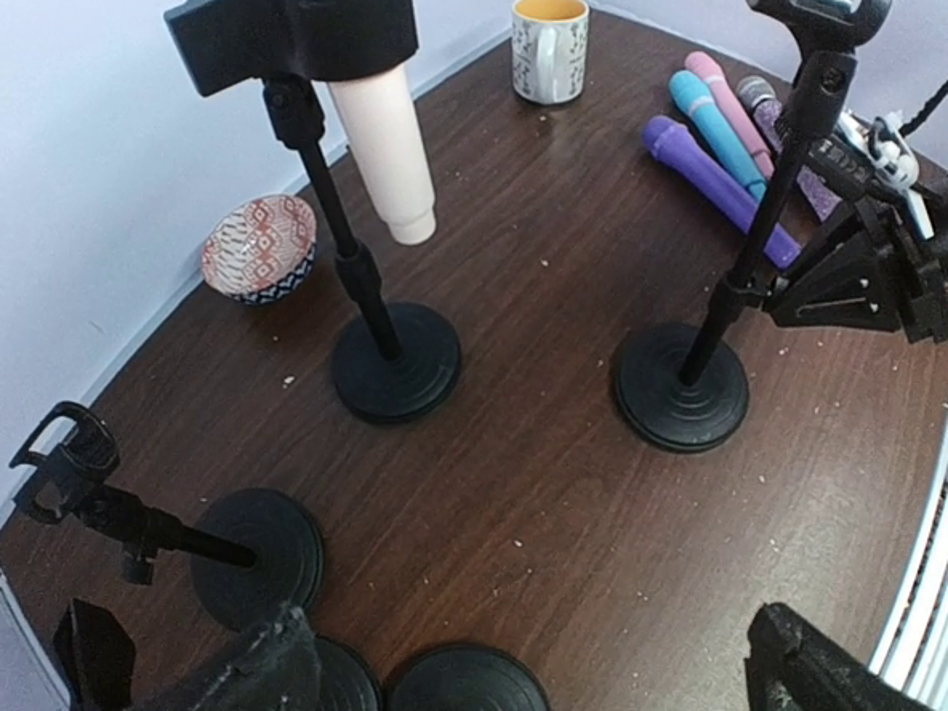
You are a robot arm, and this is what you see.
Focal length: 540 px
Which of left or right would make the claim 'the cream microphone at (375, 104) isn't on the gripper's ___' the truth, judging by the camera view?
right

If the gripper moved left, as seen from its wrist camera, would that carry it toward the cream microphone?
yes

